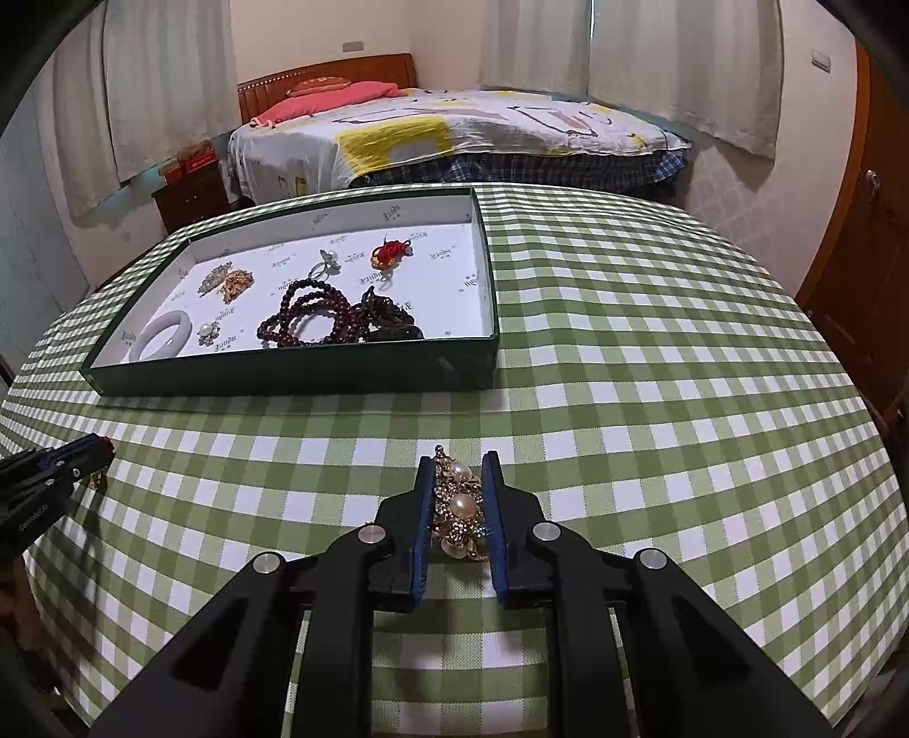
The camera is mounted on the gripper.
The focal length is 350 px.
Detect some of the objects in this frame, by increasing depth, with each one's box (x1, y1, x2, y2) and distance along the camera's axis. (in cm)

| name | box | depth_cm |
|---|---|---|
| gold brooch | [432, 445, 488, 561] | 11.3 |
| white bangle | [129, 311, 193, 362] | 20.4 |
| silver brooch | [197, 321, 220, 346] | 21.2 |
| green box | [80, 187, 500, 396] | 25.0 |
| red ornament | [370, 240, 412, 271] | 25.1 |
| gold brooch | [220, 270, 255, 304] | 25.3 |
| silver ring | [307, 249, 340, 279] | 26.7 |
| gold brooch | [198, 262, 232, 296] | 27.0 |
| bed | [228, 54, 690, 204] | 51.3 |
| red pillow | [251, 81, 408, 127] | 137.9 |

